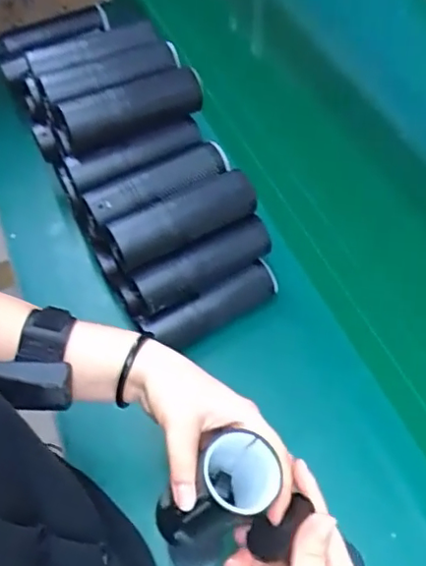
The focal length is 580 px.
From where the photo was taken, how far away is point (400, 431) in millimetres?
624

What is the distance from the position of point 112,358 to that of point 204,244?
237 millimetres

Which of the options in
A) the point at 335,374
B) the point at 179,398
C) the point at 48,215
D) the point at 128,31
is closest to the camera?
the point at 179,398

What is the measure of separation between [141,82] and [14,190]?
35.0 cm

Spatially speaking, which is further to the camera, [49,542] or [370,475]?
[370,475]

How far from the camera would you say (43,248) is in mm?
813

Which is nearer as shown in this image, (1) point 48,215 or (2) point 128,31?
(2) point 128,31

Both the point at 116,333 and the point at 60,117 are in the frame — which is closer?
the point at 116,333

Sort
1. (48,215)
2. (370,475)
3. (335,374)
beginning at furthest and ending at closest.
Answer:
(48,215) → (335,374) → (370,475)

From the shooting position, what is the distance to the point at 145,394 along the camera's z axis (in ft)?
1.388

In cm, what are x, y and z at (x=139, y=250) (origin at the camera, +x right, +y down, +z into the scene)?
(-7.7, -3.4, 60.1)

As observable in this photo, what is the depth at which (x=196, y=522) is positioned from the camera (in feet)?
1.456

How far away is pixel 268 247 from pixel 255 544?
36.2cm

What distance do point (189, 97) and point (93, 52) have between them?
152 mm

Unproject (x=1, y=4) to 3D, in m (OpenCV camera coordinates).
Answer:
(-0.389, -0.514, 1.045)

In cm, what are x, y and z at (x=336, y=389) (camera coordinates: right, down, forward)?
(13.7, 11.8, 65.0)

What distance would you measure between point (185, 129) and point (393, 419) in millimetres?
399

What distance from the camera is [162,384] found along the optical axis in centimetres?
41.9

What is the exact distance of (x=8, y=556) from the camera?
239 millimetres

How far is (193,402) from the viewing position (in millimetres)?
412

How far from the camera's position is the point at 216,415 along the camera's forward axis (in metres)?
0.408

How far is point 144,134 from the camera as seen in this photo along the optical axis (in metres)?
0.666

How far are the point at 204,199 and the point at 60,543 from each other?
1.345 ft
